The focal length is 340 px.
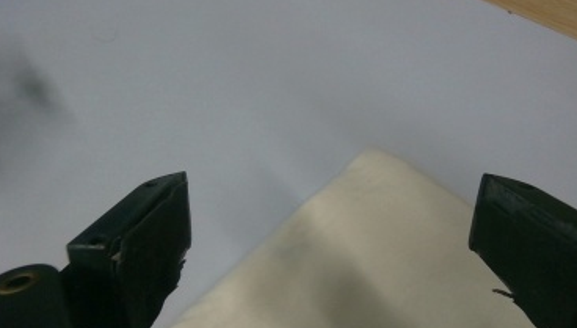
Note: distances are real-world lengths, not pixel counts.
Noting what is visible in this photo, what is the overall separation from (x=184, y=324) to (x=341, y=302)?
0.246 ft

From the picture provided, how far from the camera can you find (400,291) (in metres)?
0.15

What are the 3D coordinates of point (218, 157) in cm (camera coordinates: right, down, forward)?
(-4.2, -0.4, 20.9)

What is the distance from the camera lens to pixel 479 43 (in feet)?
0.74

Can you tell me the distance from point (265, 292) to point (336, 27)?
0.19 meters

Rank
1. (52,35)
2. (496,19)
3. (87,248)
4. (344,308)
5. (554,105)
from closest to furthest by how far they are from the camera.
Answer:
(87,248) < (344,308) < (554,105) < (496,19) < (52,35)

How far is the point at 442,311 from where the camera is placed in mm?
146

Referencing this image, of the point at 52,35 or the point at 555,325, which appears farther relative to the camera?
the point at 52,35

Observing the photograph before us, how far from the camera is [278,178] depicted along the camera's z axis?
0.20 m

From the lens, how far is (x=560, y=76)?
20.1cm

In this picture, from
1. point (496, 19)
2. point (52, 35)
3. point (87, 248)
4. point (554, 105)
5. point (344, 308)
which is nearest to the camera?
point (87, 248)

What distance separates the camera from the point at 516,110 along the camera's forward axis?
0.632 feet

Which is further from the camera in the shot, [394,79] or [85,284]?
[394,79]

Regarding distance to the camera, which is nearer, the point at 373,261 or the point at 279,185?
the point at 373,261

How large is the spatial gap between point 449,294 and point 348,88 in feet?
0.44

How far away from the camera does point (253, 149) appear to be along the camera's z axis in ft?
0.68

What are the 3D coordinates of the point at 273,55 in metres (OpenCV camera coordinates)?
(-0.011, -0.079, 0.250)

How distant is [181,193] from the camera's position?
3.46 inches

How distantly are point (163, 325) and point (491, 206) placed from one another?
15.1 centimetres

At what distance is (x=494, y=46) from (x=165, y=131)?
0.22 metres

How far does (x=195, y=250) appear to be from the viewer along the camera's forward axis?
0.589 ft

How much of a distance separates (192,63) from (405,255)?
20.2cm

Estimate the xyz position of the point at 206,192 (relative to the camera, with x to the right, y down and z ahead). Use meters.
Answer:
(-0.047, 0.016, 0.198)
